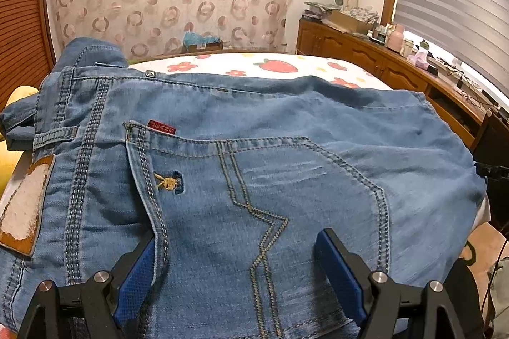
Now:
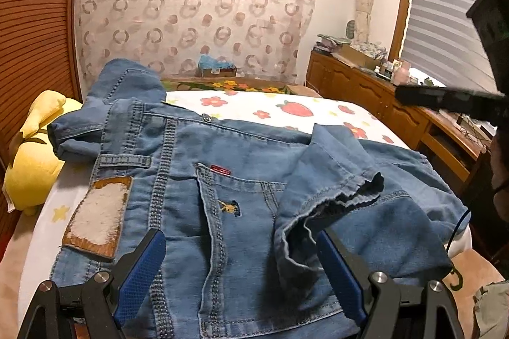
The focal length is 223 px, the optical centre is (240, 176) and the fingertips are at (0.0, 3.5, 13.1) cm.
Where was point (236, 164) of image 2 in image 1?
[186, 123]
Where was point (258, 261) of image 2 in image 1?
[205, 258]
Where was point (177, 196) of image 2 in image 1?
[101, 172]
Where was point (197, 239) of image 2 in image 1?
[126, 228]
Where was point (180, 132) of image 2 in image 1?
[113, 90]
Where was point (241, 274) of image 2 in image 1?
[180, 277]
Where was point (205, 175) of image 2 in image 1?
[138, 137]
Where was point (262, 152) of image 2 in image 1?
[224, 106]
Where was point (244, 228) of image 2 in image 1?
[186, 211]
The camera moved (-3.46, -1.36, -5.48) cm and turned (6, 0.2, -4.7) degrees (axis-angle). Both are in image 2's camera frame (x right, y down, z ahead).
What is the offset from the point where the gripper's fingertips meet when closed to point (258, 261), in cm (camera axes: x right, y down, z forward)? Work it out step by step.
Same point in image 1: (205, 258)
Lens distortion: small
With the camera's turn undone = (205, 258) rotated by (-6, -0.2, 4.7) degrees = (195, 282)
Parallax in x = 195 - 258 = -63 px
Pixels from centre = 195 - 240 = -45 px
Depth = (focal length * move right - pixels from centre * move ahead) / parallax = (223 * (-3.46) - (-45) * (-5.48)) / (-63) = (-771.58 - 246.6) / (-63) = -1018.18 / (-63) = 16.2 cm
Right of the camera: about 1.4 cm
Down from the camera: about 6.6 cm
Offset = (right, down, depth) - fingertips = (1.4, 6.6, 16.2) - (0.0, 3.5, 13.1) = (1.4, 3.1, 3.1) cm
Would closing now pinch that exact spot? no
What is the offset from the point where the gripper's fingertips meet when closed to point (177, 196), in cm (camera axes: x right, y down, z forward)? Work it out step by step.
Same point in image 1: (101, 172)
Lens distortion: too large to triangulate
Depth by eye: about 16.7 cm
Right of the camera = (x - centre x) * depth / focal length = (177 - 240) * 16.7 / 223 = -4.7 cm
Down from the camera = (y - centre y) * depth / focal length = (196 - 176) * 16.7 / 223 = 1.5 cm
Offset = (right, down, depth) - fingertips = (-4.7, 1.5, 16.7) - (0.0, 3.5, 13.1) = (-4.7, -2.0, 3.6) cm
Would closing now pinch that exact spot? no
